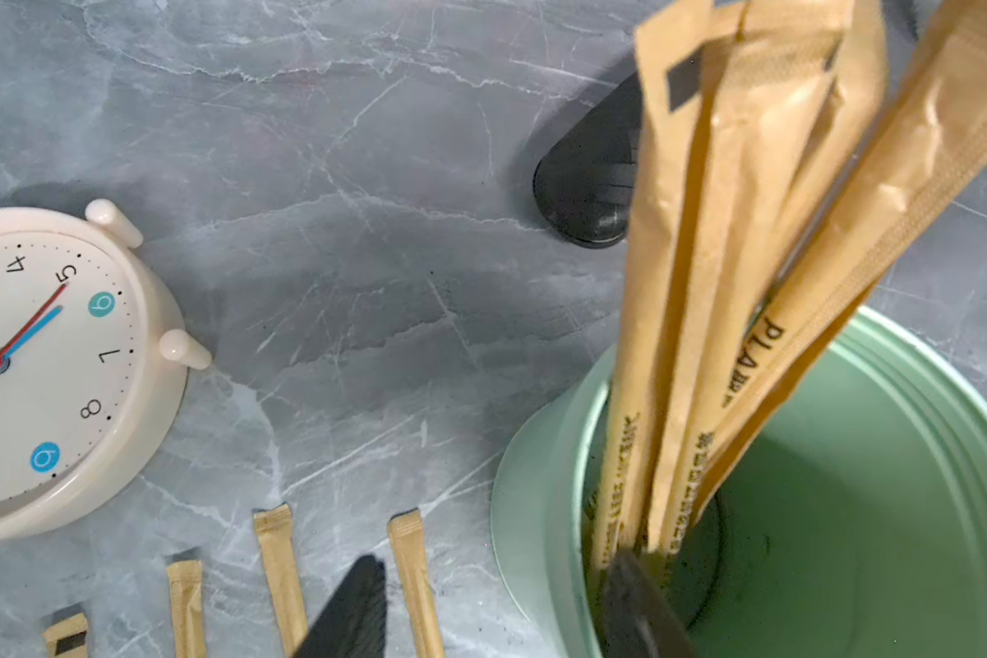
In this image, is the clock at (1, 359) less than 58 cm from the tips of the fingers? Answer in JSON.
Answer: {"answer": true}
